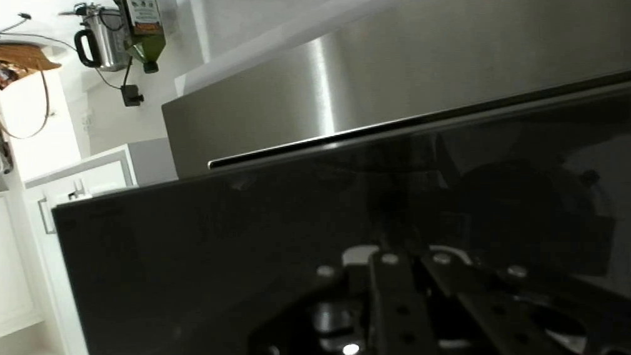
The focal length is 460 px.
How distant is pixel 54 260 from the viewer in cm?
183.6

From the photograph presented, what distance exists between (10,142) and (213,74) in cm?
314.7

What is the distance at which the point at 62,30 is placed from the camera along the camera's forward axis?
5.428ft

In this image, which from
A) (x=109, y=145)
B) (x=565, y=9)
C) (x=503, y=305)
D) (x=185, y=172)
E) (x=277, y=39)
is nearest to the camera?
(x=503, y=305)

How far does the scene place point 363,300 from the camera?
0.121 m

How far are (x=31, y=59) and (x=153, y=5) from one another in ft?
2.225

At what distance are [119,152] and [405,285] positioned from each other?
129.9cm

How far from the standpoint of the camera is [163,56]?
5.319 feet

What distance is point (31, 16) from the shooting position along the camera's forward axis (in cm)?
150.0

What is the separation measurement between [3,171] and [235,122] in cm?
330.9

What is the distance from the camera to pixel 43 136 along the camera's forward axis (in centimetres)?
258.0

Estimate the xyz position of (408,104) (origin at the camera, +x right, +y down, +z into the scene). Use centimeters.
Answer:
(6.1, -4.9, 30.6)

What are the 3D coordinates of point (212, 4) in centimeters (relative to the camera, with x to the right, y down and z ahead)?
(-31.6, -52.6, 140.3)

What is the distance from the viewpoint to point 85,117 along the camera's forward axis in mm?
2142

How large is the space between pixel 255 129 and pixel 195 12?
119.2cm

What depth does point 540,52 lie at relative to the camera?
9.82 inches

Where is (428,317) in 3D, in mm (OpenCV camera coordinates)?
(23, 29, 95)

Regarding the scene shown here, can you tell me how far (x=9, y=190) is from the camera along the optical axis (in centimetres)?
316.7

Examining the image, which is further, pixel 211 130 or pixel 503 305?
pixel 211 130

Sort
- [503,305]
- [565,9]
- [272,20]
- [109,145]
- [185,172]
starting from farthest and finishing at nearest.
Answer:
[109,145] → [272,20] → [185,172] → [565,9] → [503,305]

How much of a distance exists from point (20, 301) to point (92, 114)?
1935 mm

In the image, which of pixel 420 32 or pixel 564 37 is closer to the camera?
pixel 564 37

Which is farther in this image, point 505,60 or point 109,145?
point 109,145
